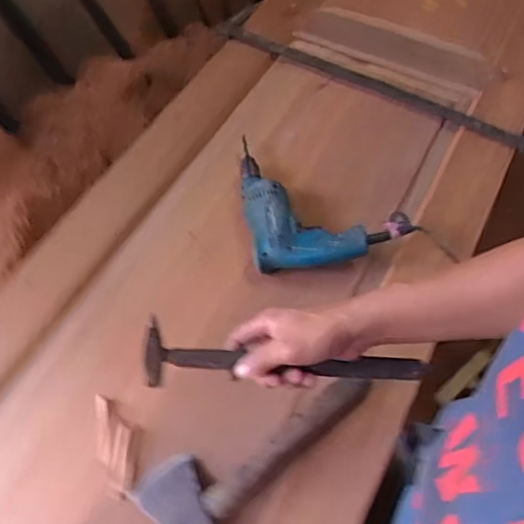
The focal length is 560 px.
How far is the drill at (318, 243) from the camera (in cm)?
89.1
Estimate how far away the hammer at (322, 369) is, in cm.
57.9
